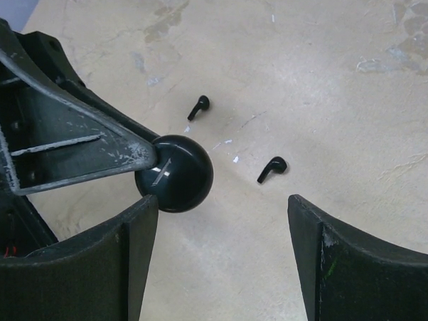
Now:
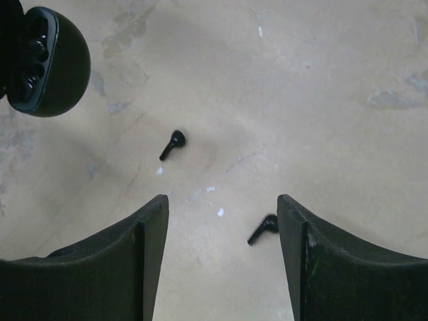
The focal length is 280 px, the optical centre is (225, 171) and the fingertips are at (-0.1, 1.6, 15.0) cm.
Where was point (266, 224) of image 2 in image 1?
[272, 163]
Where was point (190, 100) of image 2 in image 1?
[214, 73]
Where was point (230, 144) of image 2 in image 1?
[246, 106]
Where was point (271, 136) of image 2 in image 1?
[279, 97]
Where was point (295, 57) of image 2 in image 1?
[300, 36]
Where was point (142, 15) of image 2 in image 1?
[178, 8]
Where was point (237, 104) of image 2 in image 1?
[252, 74]
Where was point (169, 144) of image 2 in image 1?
[196, 106]
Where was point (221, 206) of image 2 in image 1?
[236, 154]
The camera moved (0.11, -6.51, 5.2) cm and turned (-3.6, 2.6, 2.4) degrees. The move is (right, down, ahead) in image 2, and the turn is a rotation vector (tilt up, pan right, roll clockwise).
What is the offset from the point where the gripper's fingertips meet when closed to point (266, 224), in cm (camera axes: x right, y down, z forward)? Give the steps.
Match in image 1: (272, 163)
Lens distortion: small
Without the rotation = (272, 163) rotated by (3.6, -2.6, -2.4) degrees = (258, 144)
Shift in y = 144 - 224 = -80 px
Pixels from centre = 144 - 171 = -27 px
Depth = (focal length * move down - pixels from centre * move ahead) / shift = (280 * (-6.51) - (-27) * 5.2) / (-80) = (-1822.8 - (-140.4)) / (-80) = -1682.4 / (-80) = 21.0 cm
Right of the camera = (x - centre x) * depth / focal length = (266 - 225) * 21.0 / 280 = 3.1 cm
Down from the camera = (y - centre y) * depth / focal length = (224 - 171) * 21.0 / 280 = 4.0 cm
Offset = (right, down, depth) - fingertips = (3.1, 4.0, 21.0) - (-0.1, 1.6, 15.0) = (3.2, 2.4, 6.0) cm
Between the fingers? no
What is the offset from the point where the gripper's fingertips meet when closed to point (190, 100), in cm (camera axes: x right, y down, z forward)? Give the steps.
Match in image 1: (214, 73)
Lens distortion: small
Without the rotation = (214, 73) rotated by (3.6, -2.6, -2.4) degrees = (196, 53)
Shift in y = 53 - 100 = -47 px
Pixels from centre = 53 - 171 = -118 px
Depth = (focal length * move down - pixels from centre * move ahead) / shift = (280 * (-6.51) - (-118) * 5.2) / (-47) = (-1822.8 - (-613.6)) / (-47) = -1209.2 / (-47) = 25.7 cm
Right of the camera = (x - centre x) * depth / focal length = (190 - 225) * 25.7 / 280 = -3.2 cm
Down from the camera = (y - centre y) * depth / focal length = (100 - 171) * 25.7 / 280 = -6.5 cm
Offset = (right, down, depth) - fingertips = (-3.2, -6.5, 25.7) - (-0.1, 1.6, 15.0) = (-3.1, -8.1, 10.7) cm
Between the fingers? no
